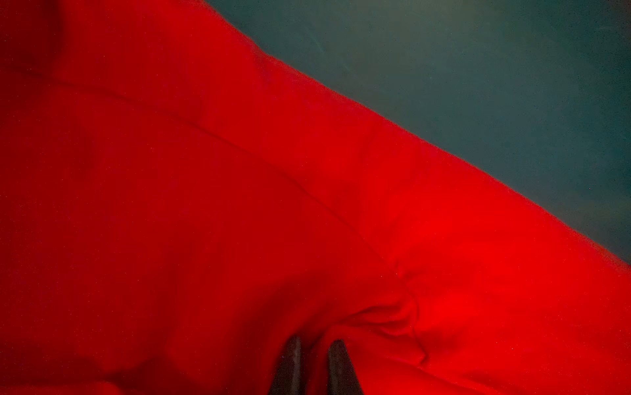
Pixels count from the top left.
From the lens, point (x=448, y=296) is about 0.10 metres away.
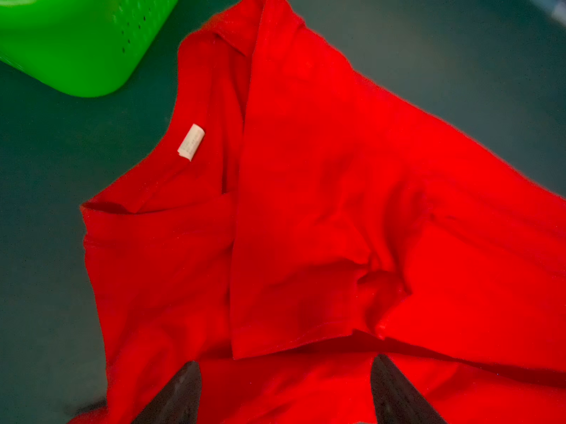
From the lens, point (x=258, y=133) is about 0.20 metres away.
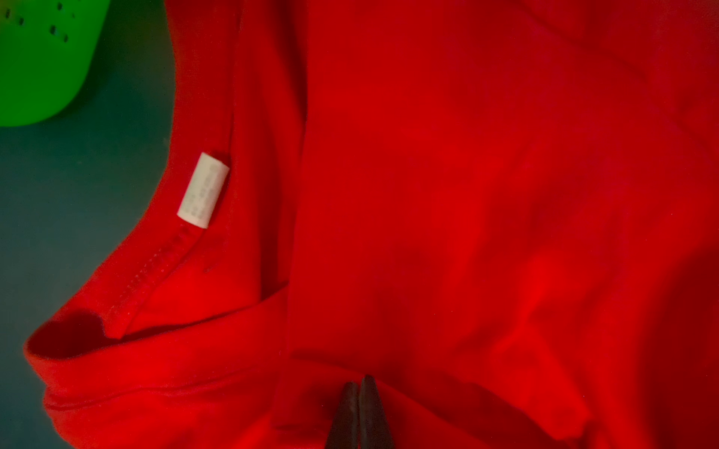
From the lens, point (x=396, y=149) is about 0.09 metres away.
